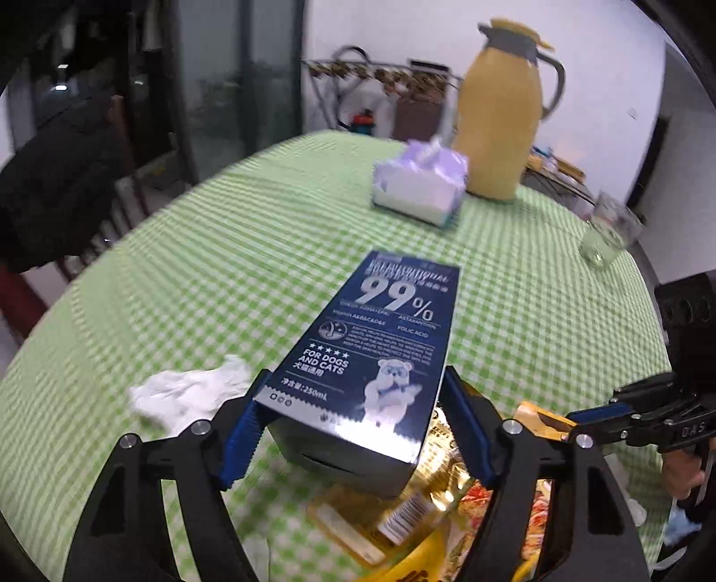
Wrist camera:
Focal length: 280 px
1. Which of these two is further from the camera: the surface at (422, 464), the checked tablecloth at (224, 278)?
The checked tablecloth at (224, 278).
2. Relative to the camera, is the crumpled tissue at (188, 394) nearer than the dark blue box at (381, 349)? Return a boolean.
False
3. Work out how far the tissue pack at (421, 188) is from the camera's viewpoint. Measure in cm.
28.3 cm.
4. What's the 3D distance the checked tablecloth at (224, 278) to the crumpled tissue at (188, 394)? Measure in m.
0.118 m.
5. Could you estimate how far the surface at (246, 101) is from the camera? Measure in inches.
61.0 in.
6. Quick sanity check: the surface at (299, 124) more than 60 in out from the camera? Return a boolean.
True
